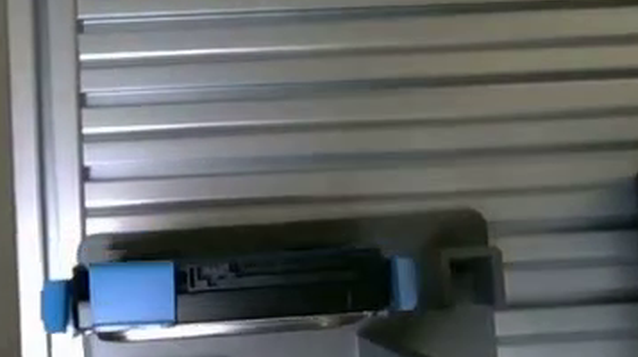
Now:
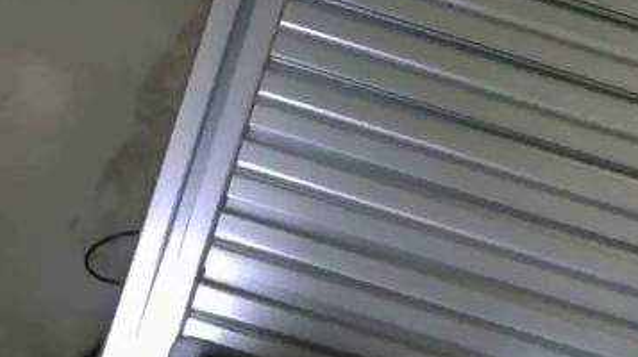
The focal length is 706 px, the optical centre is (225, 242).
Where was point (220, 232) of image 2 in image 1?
[88, 128]
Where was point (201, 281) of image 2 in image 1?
[86, 180]
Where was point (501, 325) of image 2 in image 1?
[381, 121]
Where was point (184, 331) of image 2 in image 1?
[87, 231]
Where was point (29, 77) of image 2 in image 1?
out of view
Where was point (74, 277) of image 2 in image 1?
hidden
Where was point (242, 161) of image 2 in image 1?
[84, 54]
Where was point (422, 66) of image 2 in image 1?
out of view
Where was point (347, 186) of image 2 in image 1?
[191, 43]
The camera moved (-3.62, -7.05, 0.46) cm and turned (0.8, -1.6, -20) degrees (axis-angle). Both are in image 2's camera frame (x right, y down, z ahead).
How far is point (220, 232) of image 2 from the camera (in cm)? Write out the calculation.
Same point in image 1: (88, 128)
Lens distortion: small
With the camera's turn undone = (88, 128) rotated by (-0.8, 1.6, 20) degrees = (153, 102)
Disparity in y = 102 - 232 = -130 px
Pixels from centre = 102 - 242 = -140 px
Depth = (focal length · move down - pixels from centre · move ahead) / disparity = (706 · (-7.05) - (-140) · 0.46) / (-130) = (-4977.3 - (-64.4)) / (-130) = -4912.9 / (-130) = 37.8 cm
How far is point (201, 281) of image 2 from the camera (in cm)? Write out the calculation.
Same point in image 1: (86, 180)
Lens distortion: small
With the camera's turn undone = (86, 180) rotated by (-0.8, 1.6, 20) degrees = (134, 150)
Disparity in y = 150 - 281 = -131 px
Pixels from centre = 150 - 242 = -92 px
Depth = (focal length · move down - pixels from centre · move ahead) / disparity = (706 · (-7.05) - (-92) · 0.46) / (-131) = (-4977.3 - (-42.32)) / (-131) = -4934.98 / (-131) = 37.7 cm
